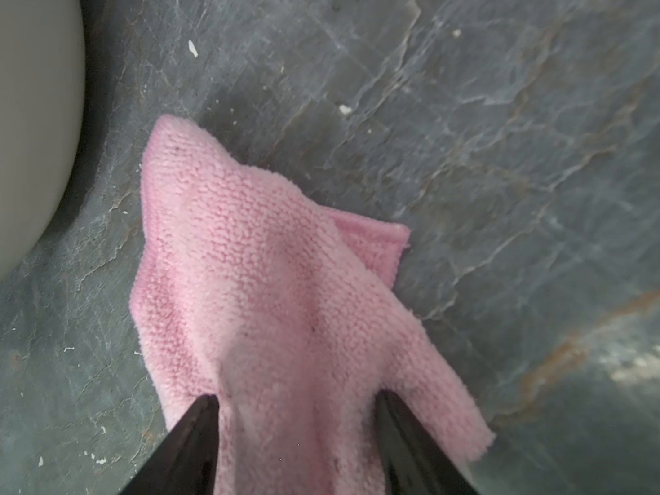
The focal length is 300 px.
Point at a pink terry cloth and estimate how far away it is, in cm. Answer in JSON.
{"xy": [245, 300], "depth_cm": 9.5}
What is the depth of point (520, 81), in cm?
8.3
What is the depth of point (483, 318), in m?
0.091
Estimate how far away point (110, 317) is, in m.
0.186
